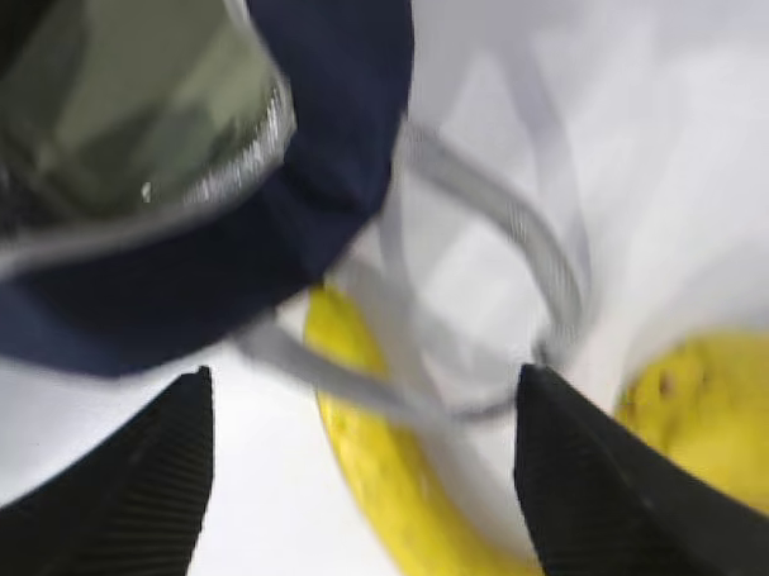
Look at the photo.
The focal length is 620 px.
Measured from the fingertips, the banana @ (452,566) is 174 mm away.
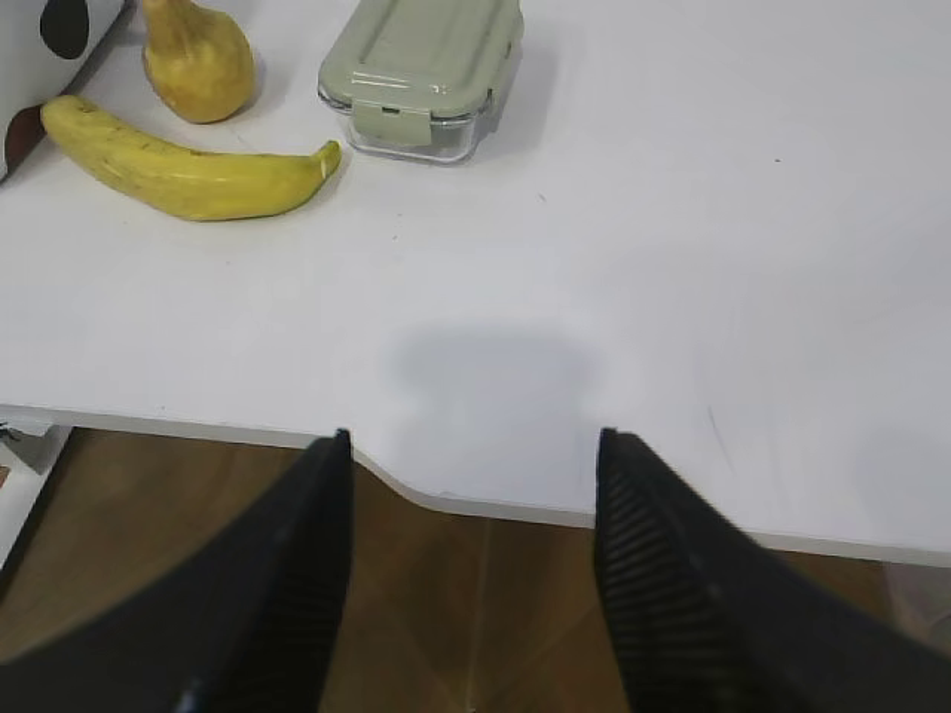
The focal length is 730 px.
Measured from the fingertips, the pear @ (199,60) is 410 mm away.
